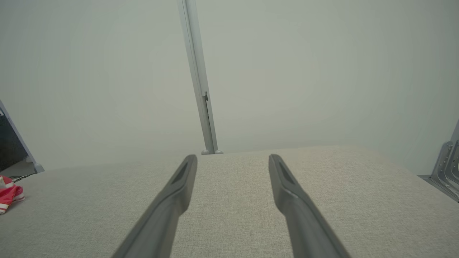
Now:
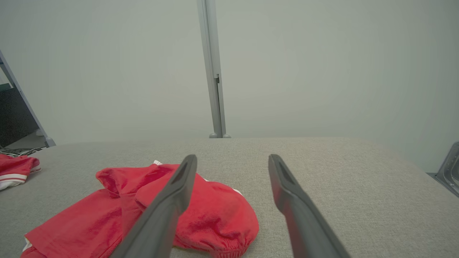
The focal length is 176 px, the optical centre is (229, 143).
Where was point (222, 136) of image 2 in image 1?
[214, 152]
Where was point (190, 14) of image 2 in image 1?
[175, 37]
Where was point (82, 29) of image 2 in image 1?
[71, 55]
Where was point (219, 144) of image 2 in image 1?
[208, 161]
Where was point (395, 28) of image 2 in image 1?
[372, 39]
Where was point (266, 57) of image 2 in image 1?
[252, 73]
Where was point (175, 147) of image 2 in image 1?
[163, 166]
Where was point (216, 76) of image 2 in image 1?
[204, 93]
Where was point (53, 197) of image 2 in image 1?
[33, 227]
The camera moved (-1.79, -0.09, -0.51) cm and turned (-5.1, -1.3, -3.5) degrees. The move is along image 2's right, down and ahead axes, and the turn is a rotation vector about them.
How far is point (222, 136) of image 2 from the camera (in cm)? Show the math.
Same point in image 1: (214, 152)
Lens distortion: small
Corrected for the turn = (214, 152) rotated by (5.1, 1.3, 3.5) degrees = (218, 136)
Parallax in x = 218 − 222 = -4 px, too small to triangulate
Estimated depth ≈ 82.9 cm
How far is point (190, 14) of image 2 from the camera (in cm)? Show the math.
Same point in image 1: (175, 37)
Lens distortion: small
Corrected for the turn = (175, 37) rotated by (5.1, 1.3, 3.5) degrees = (184, 12)
Parallax in x = 184 − 190 = -6 px, too small to triangulate
Estimated depth ≈ 61.4 cm
